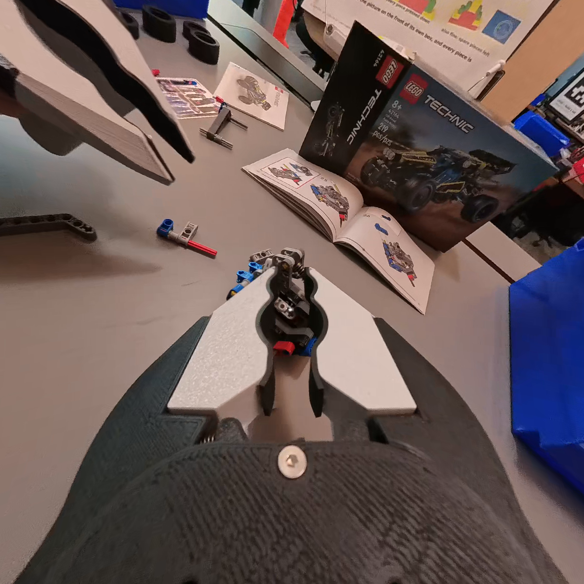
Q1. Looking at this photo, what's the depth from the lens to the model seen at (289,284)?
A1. ~15.1 cm.

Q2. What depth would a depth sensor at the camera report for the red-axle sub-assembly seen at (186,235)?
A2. ~20.2 cm.

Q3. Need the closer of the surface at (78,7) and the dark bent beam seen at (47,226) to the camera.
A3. The surface at (78,7).

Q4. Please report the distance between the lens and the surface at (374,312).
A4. ~25.1 cm.

